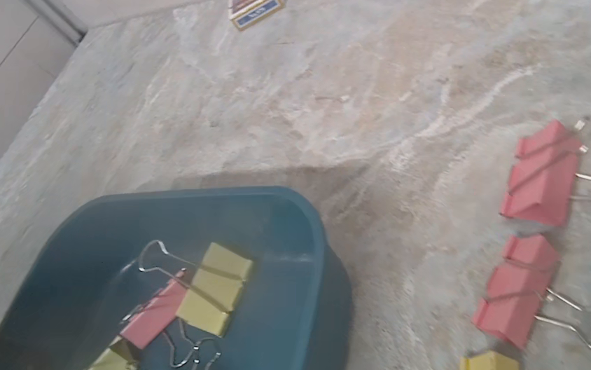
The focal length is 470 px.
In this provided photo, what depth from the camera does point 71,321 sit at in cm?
38.2

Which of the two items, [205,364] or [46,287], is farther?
[46,287]

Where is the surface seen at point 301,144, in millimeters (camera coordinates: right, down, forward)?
(6, -31, 382)

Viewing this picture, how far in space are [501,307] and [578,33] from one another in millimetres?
187

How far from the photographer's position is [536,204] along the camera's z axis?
0.778 ft

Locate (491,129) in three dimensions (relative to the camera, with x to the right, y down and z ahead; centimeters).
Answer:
(12.9, -3.4, 29.7)

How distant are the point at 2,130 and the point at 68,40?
0.171 metres

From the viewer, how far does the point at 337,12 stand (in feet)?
1.468

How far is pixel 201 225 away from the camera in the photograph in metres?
0.345

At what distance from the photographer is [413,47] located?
0.369 metres

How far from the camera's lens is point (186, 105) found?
19.74 inches

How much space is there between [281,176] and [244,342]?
119 millimetres

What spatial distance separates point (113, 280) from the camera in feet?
1.326

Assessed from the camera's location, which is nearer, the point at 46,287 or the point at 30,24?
the point at 46,287

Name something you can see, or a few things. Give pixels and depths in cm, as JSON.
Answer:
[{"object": "loose clips", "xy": [522, 288], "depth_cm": 22.4}]

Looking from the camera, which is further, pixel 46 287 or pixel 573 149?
pixel 46 287

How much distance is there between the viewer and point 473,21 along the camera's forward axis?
1.144ft

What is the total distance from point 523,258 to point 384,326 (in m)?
0.087
